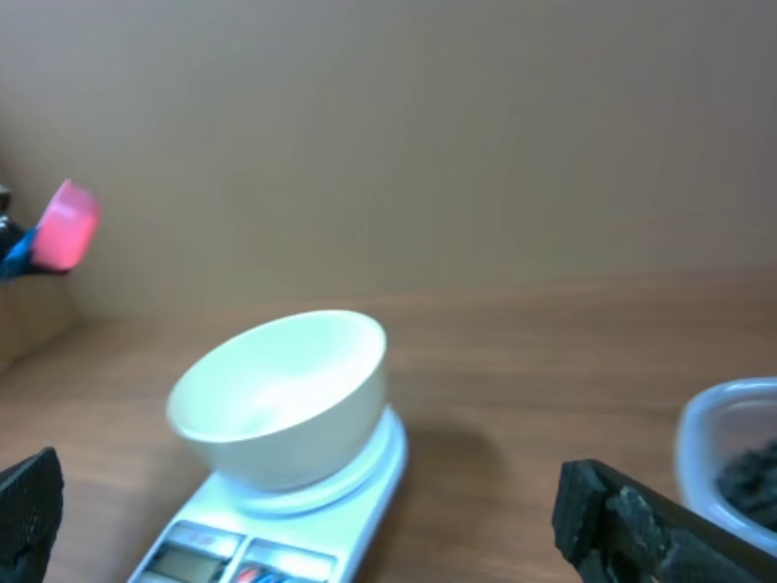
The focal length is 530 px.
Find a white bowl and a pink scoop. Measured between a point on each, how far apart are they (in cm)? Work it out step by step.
White bowl: at (275, 407), depth ≈ 45.5 cm
Pink scoop: at (67, 227), depth ≈ 42.1 cm
Offset in the image plane ≈ 22.4 cm
Depth offset = 45.5 − 42.1 = 3.4 cm
Total distance = √(offset in the image plane² + depth offset²) = √(22.4² + 3.4²) = 22.7 cm
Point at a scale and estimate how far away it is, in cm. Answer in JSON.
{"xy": [246, 535], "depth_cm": 35.6}
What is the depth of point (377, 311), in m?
0.676
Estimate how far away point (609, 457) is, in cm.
35.0
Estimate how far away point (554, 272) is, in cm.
59.5
